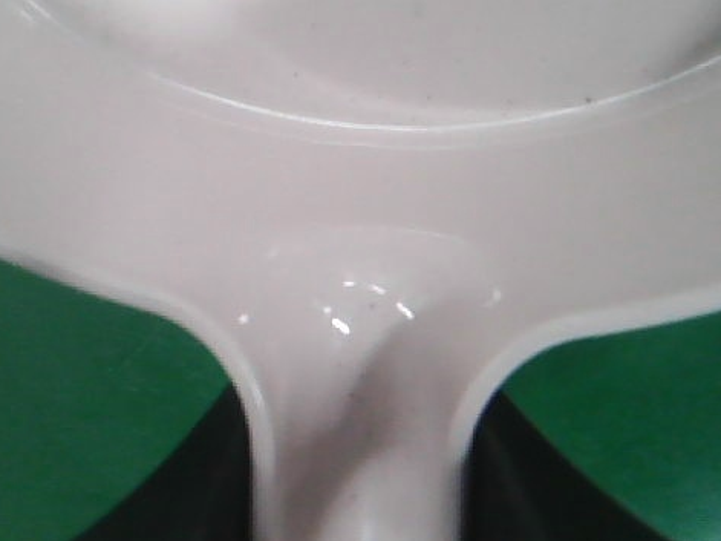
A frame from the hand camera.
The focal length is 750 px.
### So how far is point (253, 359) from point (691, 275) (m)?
Around 0.065 metres.

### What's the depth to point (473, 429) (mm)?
Around 99 millimetres.

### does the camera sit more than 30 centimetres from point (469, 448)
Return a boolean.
False

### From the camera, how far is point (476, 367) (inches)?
Around 3.9 inches.

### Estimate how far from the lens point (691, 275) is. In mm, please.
Around 112 millimetres.

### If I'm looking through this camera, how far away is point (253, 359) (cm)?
Around 10.1 centimetres.

